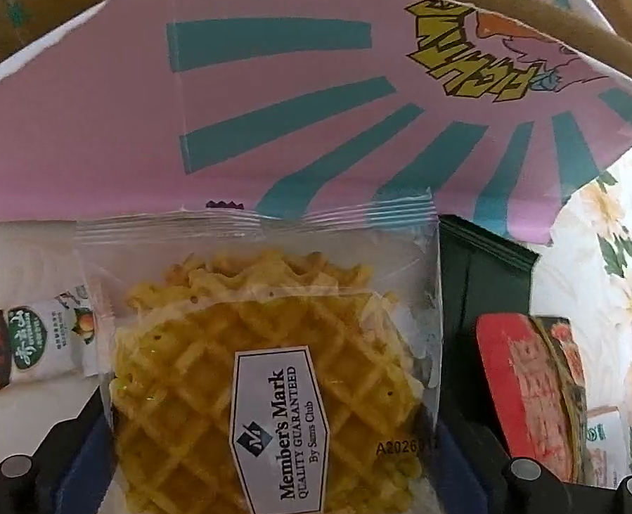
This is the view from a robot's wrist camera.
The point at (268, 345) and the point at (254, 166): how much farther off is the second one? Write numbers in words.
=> Two centimetres
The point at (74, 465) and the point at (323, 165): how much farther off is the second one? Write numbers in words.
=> Six centimetres
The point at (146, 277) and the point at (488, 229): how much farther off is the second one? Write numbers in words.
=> Three centimetres
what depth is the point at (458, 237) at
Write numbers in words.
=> Fifteen centimetres
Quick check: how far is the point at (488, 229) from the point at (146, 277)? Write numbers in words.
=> Thirteen centimetres
